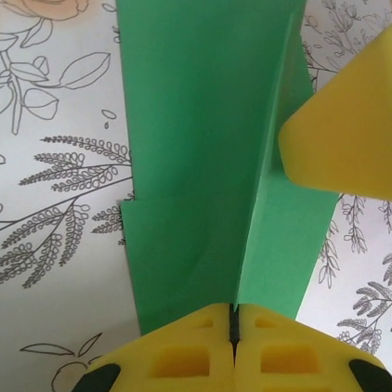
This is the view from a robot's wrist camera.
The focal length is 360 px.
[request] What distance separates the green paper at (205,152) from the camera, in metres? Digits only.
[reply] 0.127
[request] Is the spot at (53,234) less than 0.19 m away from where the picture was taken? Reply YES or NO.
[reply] YES.
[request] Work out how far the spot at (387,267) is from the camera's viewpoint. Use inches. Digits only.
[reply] 6.5
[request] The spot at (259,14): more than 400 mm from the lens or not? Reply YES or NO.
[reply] NO.
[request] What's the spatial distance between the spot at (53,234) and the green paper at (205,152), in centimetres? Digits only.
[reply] 5.6
